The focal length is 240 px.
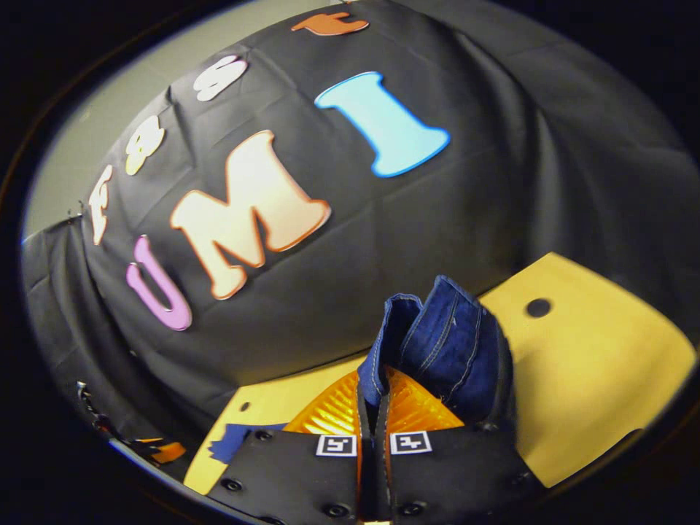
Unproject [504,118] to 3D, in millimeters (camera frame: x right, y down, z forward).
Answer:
(377, -423, 380)

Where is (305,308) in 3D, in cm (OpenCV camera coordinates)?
(-11.2, 12.7, 55.9)

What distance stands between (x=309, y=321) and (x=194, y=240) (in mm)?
383

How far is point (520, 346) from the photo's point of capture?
268mm

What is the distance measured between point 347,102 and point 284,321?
611 millimetres

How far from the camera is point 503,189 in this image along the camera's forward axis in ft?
1.474

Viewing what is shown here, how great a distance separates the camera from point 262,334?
0.586m

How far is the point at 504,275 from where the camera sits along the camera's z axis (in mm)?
493

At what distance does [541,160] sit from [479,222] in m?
0.299

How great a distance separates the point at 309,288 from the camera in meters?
0.542

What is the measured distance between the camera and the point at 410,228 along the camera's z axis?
488 millimetres

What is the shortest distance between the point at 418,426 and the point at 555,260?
21.11 inches

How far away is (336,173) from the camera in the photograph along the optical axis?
1.469ft

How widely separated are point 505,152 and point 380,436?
2.089 ft

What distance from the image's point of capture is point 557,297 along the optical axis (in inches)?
11.32

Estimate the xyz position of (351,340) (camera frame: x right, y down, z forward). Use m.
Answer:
(0.002, 0.230, 0.579)

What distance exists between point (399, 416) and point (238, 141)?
1.901 ft

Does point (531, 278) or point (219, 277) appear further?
point (219, 277)

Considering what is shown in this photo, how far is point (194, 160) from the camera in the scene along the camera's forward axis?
0.425 metres
